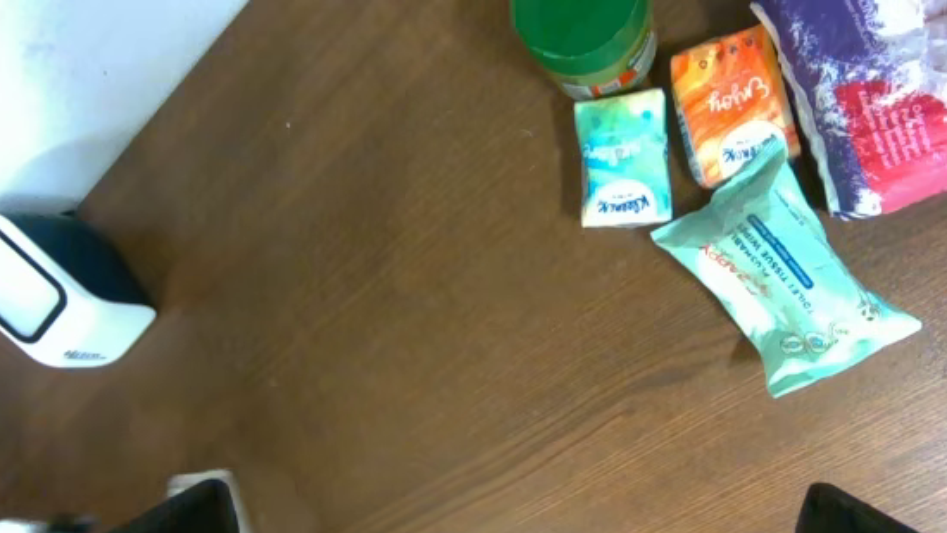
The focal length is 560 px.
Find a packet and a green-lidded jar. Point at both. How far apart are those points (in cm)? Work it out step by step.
Packet: at (816, 321), depth ≈ 29.0 cm
Green-lidded jar: at (590, 40), depth ≈ 26.9 cm
Offset across the image ≈ 18.2 cm
Depth offset = 29.0 - 26.9 = 2.1 cm
Straight-line distance = √(offset across the image² + depth offset²) = √(18.2² + 2.1²) = 18.3 cm
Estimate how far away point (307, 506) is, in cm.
45.3
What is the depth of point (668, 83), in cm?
34.0
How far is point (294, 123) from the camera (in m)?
0.433
